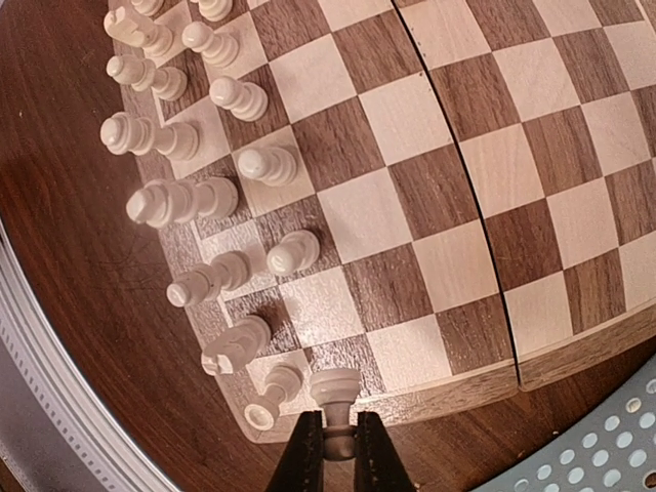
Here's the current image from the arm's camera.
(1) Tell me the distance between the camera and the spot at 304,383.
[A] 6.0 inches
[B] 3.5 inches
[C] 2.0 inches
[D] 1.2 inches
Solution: A
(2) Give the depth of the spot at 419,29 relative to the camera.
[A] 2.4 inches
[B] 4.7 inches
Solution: B
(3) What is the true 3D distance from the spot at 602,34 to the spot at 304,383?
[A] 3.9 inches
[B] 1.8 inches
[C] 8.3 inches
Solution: C
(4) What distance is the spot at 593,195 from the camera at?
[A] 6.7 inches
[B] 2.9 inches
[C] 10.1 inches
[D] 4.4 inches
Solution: D
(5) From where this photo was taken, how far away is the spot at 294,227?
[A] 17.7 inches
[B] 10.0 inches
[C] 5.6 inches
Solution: C
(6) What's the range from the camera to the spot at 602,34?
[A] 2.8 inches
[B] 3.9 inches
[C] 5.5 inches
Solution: B
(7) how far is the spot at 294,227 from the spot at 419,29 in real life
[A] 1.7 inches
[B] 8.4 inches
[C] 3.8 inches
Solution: C
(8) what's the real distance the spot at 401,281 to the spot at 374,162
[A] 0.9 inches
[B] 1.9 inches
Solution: B
